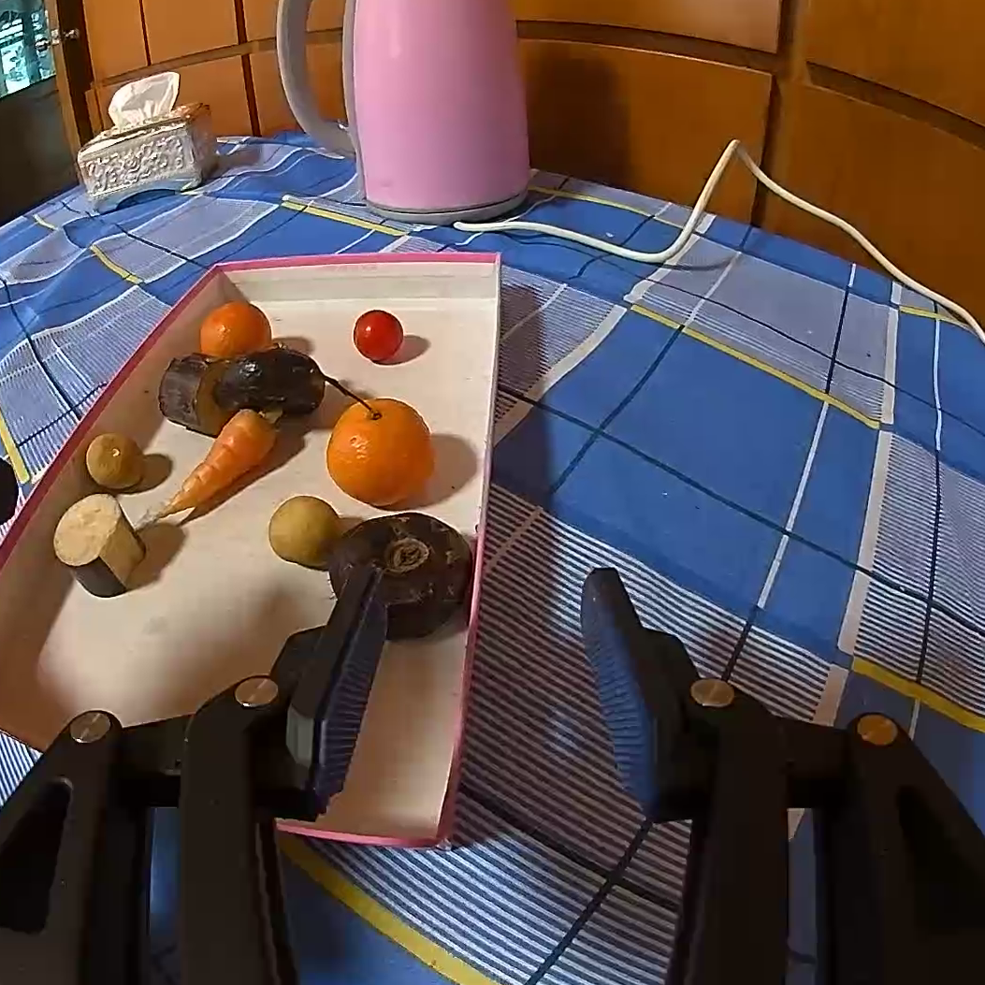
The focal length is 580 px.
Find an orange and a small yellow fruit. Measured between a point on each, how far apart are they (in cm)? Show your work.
Orange: at (383, 444), depth ≈ 20.2 cm
Small yellow fruit: at (305, 525), depth ≈ 18.7 cm
Gap across the image ≈ 3.7 cm
Depth gap = 20.2 - 18.7 = 1.5 cm
Total distance = sqrt(gap across the image^2 + depth gap^2) = sqrt(3.7^2 + 1.5^2) = 4.0 cm
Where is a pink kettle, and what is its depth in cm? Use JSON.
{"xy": [435, 98], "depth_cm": 36.8}
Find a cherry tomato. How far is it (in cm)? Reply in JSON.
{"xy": [378, 330], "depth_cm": 28.0}
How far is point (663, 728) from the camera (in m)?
0.070
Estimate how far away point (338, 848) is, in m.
0.126
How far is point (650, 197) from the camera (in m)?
0.475
